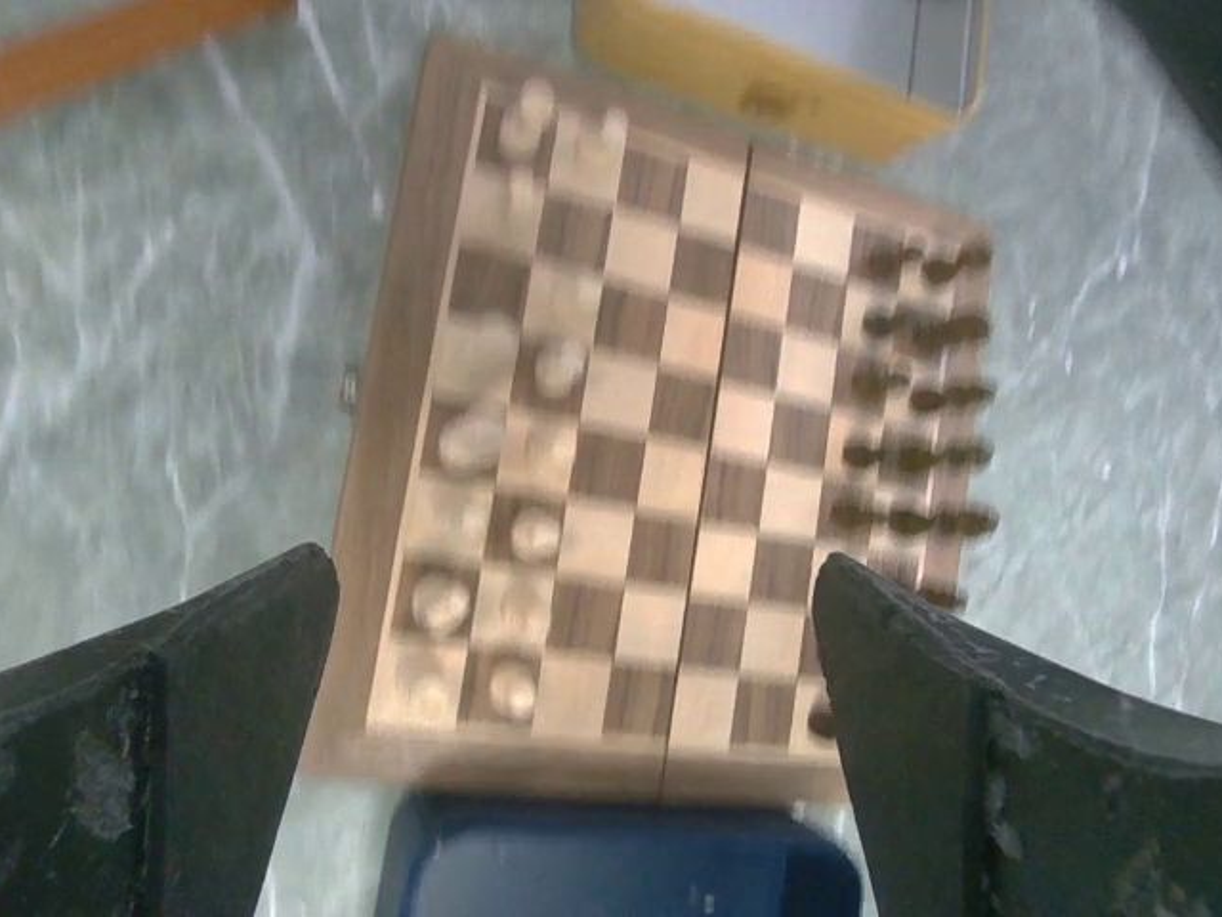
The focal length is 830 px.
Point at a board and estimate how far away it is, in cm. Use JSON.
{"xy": [739, 281], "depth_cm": 36.4}
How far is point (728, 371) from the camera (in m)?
0.36
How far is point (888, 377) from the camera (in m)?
0.38
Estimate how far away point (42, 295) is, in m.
0.29
